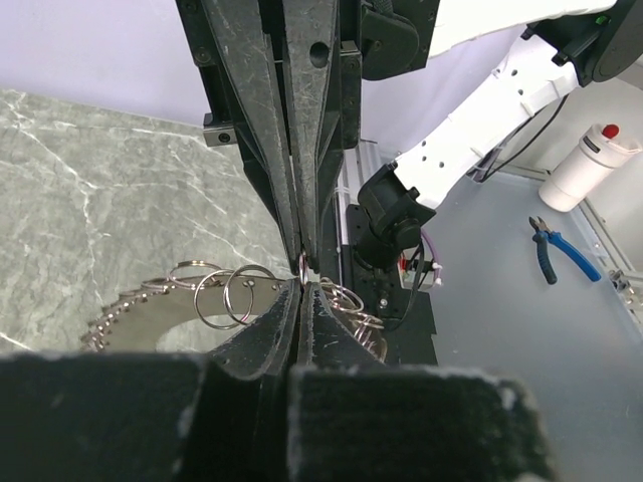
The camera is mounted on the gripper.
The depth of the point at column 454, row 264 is 61.5 cm.
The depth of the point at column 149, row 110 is 70.0 cm.
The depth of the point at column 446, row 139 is 43.3 cm.
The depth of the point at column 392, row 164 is 46.9 cm.
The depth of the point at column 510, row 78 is 39.1 cm.
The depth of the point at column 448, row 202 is 71.5 cm.
